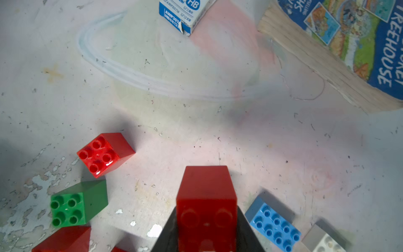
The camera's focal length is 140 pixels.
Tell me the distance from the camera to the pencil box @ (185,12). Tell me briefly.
Roughly 18.1 cm.

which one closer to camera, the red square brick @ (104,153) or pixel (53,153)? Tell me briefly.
The red square brick @ (104,153) is closer.

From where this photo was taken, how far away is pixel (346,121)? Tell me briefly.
About 21.1 cm from the camera.

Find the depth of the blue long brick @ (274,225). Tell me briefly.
Maybe 17.9 cm.

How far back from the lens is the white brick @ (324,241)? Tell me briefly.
I'd estimate 18.7 cm.

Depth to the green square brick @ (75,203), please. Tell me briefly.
I'd estimate 14.4 cm.

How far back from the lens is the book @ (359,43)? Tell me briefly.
Roughly 17.8 cm from the viewpoint.

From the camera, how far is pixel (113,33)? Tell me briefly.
Somewhere near 19.4 cm.

